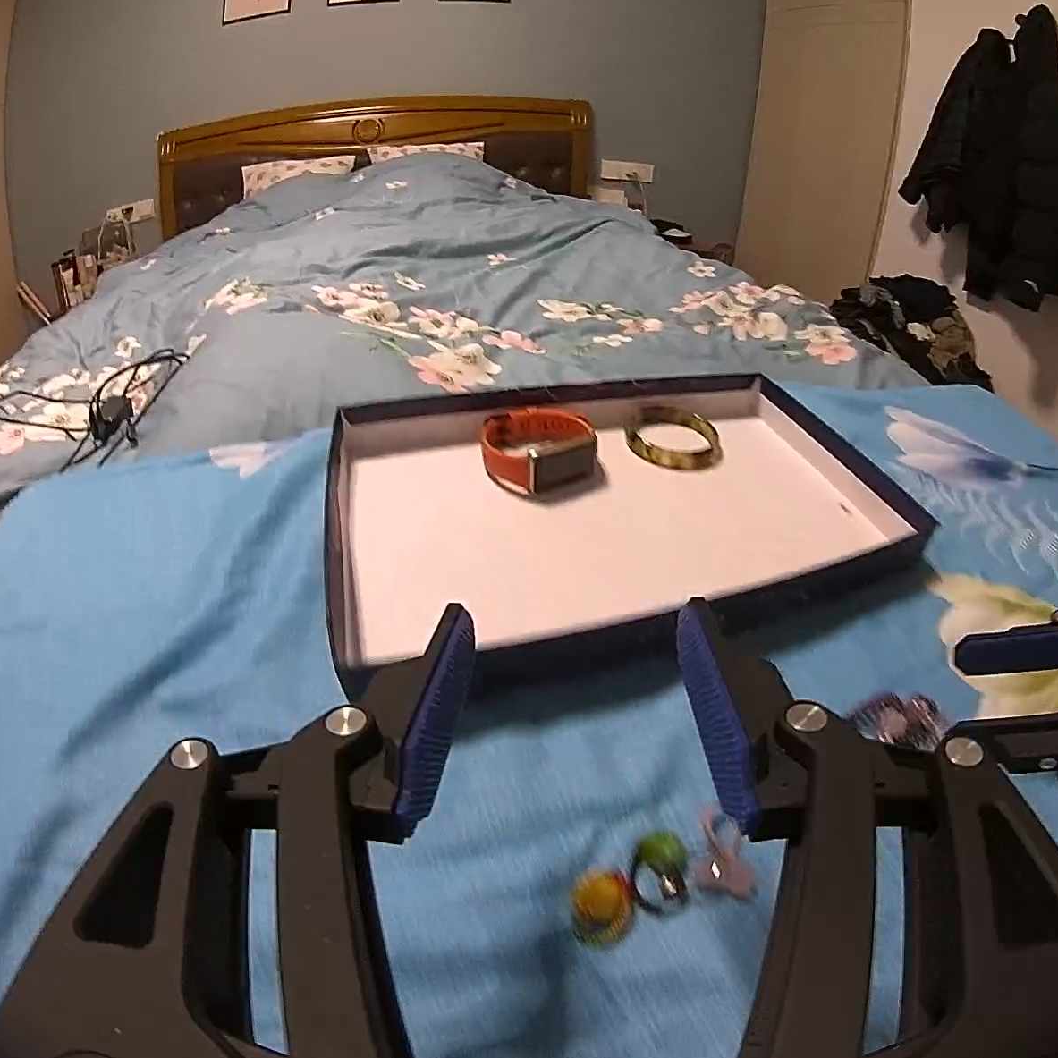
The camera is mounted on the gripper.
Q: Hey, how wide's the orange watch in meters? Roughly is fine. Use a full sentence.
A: Edge to edge, the orange watch spans 0.06m.
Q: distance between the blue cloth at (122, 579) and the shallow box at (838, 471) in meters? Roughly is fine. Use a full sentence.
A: The vector from the blue cloth to the shallow box has a length of 0.42m.
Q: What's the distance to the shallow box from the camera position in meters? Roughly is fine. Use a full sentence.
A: Along the camera's viewing axis, the shallow box is 0.33m out.
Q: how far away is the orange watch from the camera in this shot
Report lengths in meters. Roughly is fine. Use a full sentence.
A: In this image, the depth of the orange watch is roughly 0.28m.
